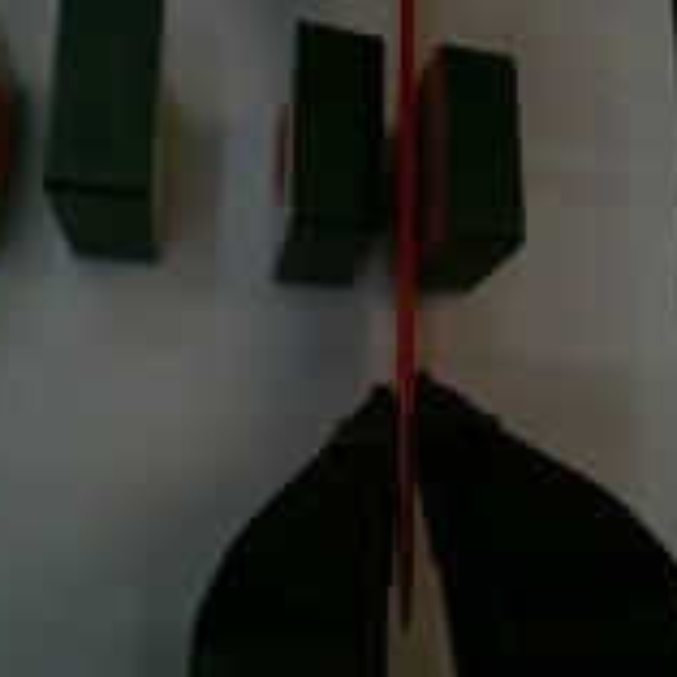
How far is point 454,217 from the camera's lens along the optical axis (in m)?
0.140

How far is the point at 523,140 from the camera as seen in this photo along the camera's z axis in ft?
0.615

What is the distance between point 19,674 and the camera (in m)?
0.144

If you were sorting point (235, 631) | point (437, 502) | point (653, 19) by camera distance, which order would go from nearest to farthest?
1. point (235, 631)
2. point (437, 502)
3. point (653, 19)

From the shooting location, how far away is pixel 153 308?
6.36 inches

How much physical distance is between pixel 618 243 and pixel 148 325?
130 mm

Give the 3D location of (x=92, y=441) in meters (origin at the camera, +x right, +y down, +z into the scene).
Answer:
(-0.055, 0.017, 0.154)

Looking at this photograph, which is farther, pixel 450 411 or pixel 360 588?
pixel 450 411

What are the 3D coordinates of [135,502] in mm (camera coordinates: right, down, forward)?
(-45, 27, 154)

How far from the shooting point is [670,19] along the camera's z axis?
205 millimetres

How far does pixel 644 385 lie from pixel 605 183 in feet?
0.151

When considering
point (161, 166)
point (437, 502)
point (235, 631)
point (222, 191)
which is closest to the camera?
point (235, 631)

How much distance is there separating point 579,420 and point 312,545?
113mm

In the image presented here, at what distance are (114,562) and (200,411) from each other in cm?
3.1

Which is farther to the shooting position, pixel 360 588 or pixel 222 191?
pixel 222 191

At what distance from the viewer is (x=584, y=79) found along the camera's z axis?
0.639ft

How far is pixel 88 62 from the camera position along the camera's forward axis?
0.132 m

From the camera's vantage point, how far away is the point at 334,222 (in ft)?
0.458

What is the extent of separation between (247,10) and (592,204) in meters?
0.105

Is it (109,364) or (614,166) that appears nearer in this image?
(109,364)

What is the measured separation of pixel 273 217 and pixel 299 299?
0.017m

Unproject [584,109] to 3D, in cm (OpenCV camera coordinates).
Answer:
(7.4, -5.1, 19.3)

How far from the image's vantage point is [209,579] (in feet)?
0.503
